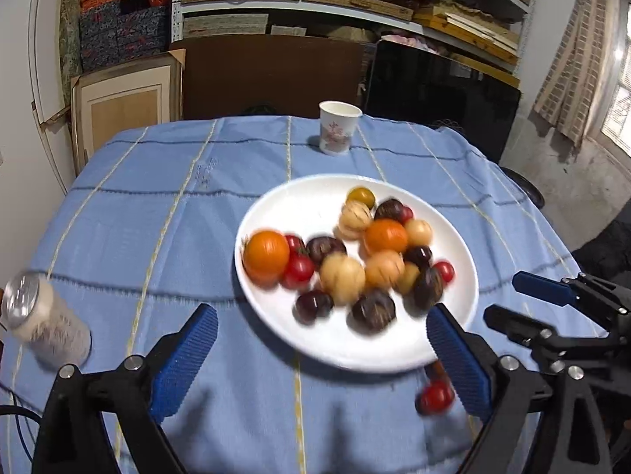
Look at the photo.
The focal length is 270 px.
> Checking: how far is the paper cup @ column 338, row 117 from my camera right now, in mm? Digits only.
404
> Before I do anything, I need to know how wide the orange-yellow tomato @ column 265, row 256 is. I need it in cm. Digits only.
3.8
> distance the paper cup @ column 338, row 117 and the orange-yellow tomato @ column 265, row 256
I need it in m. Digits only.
0.286
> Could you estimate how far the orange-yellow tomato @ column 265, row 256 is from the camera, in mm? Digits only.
219
